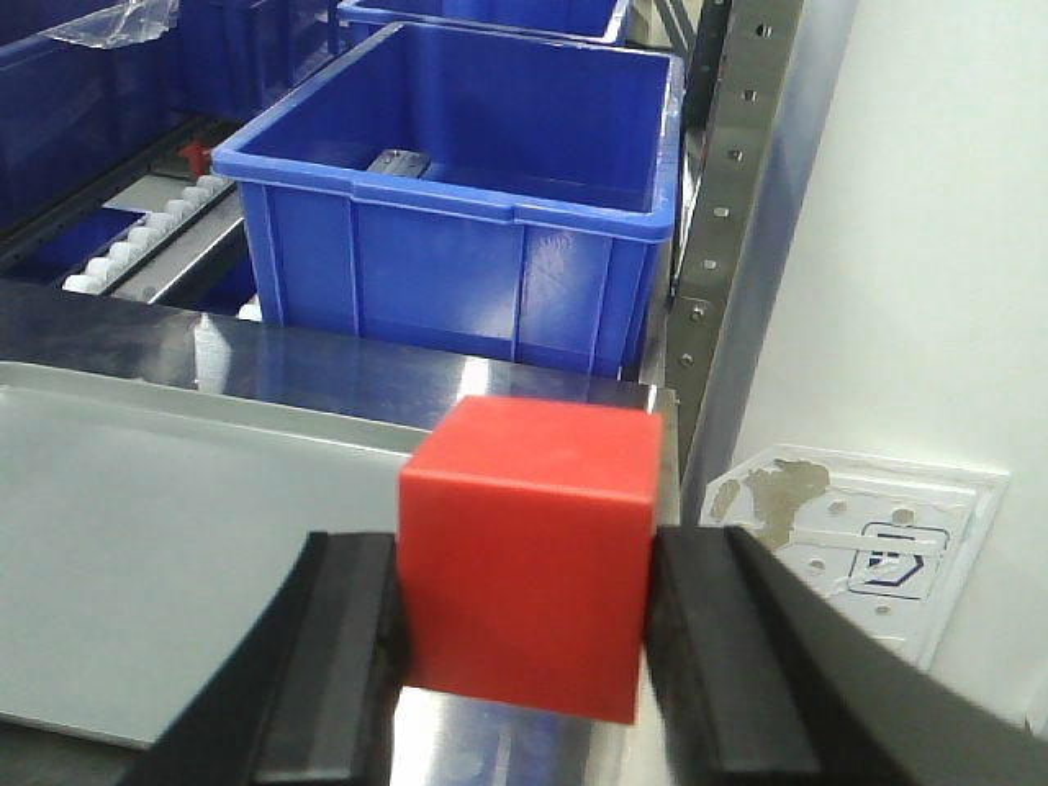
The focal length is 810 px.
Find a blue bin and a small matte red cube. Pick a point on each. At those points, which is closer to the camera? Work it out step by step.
Blue bin: pixel (511, 254), depth ~ 60.3 cm
Small matte red cube: pixel (529, 495), depth ~ 10.6 cm
Comparison: 10.6 < 60.3
Closer to the camera: small matte red cube
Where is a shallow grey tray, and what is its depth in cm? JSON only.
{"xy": [161, 506], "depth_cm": 45.5}
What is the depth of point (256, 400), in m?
0.566
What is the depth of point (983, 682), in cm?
97.9
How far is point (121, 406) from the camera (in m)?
0.535
